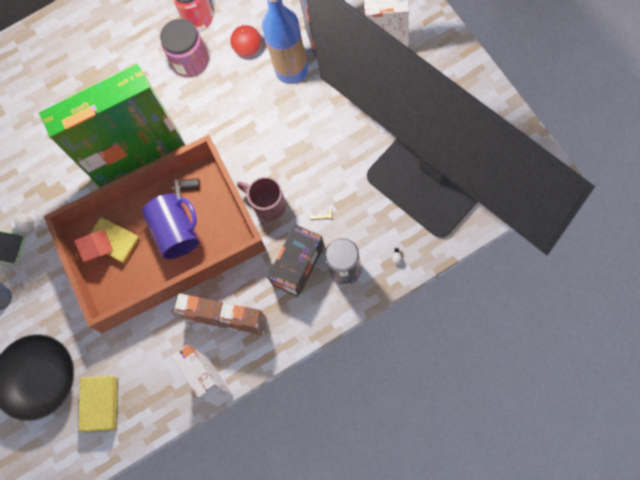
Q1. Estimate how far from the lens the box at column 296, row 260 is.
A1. 1.58 m.

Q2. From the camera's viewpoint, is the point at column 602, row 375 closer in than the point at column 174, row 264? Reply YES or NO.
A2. NO

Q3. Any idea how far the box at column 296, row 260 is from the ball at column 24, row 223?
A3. Looks like 0.59 m.

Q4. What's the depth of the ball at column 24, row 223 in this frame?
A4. Close to 1.69 m.

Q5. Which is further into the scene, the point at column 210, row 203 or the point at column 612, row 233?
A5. I'd go with the point at column 612, row 233.

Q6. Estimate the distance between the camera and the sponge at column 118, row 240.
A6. About 1.67 m from the camera.

